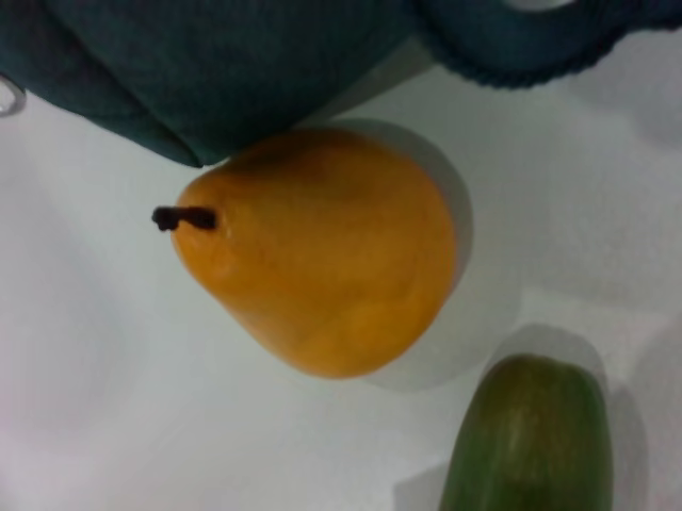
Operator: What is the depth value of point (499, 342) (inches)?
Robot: 7.9 inches
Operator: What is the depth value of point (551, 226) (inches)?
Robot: 7.7 inches
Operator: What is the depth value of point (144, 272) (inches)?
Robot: 9.3 inches
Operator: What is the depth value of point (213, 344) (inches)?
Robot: 9.0 inches
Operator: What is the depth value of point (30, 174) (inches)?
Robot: 9.8 inches
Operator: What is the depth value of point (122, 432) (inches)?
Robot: 9.3 inches
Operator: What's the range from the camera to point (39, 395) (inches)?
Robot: 9.7 inches
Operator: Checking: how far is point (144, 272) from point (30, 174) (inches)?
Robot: 2.5 inches
